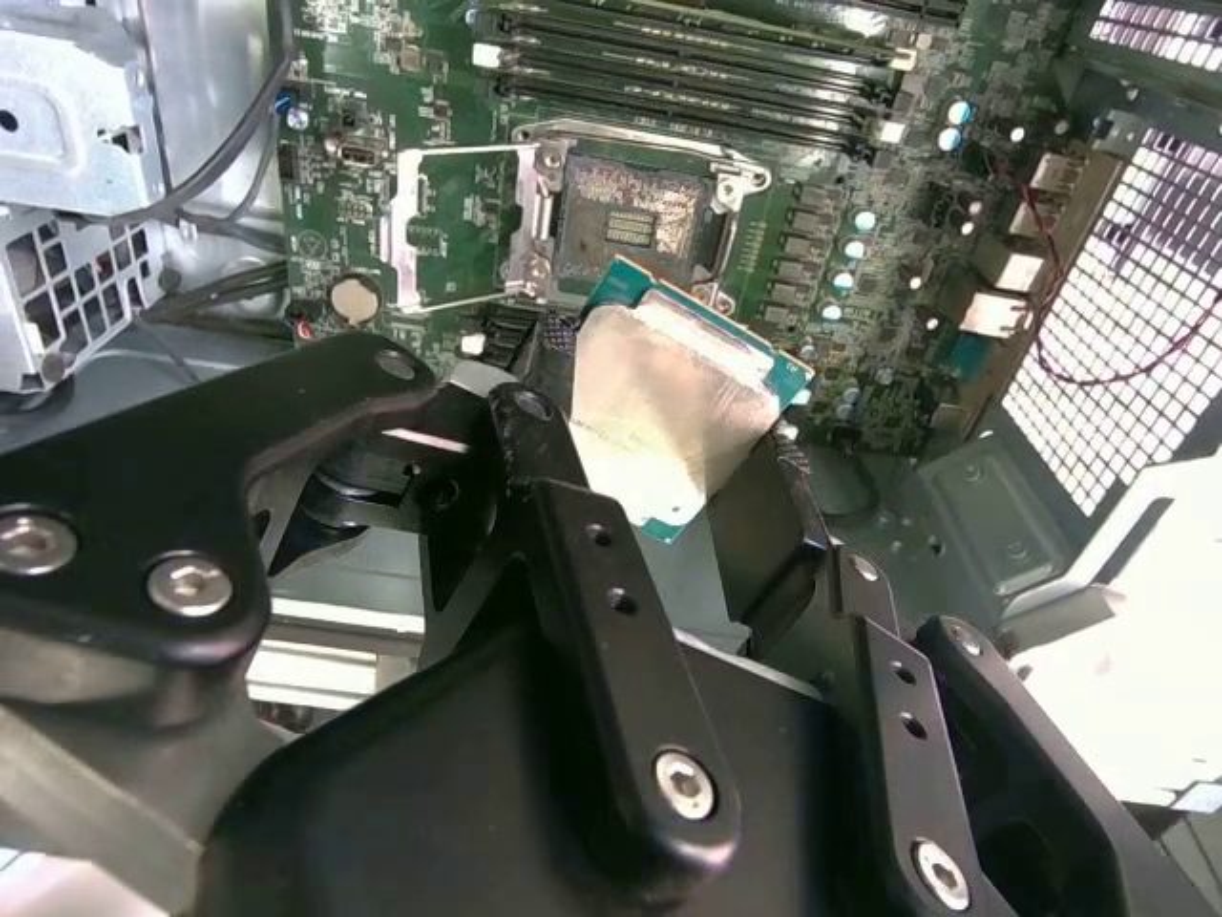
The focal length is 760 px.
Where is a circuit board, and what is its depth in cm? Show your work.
Location: (430, 104)
Endpoints: (287, 227), (963, 227)
Apparent span = 963 - 287 = 676 px
Physical span ≈ 27.9 cm
Distance from the camera = focal length × physical span / apparent span = 760 × 27.9 / 676 = 31.4 cm
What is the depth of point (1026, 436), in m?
0.295
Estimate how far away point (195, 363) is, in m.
0.342
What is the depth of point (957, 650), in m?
0.107
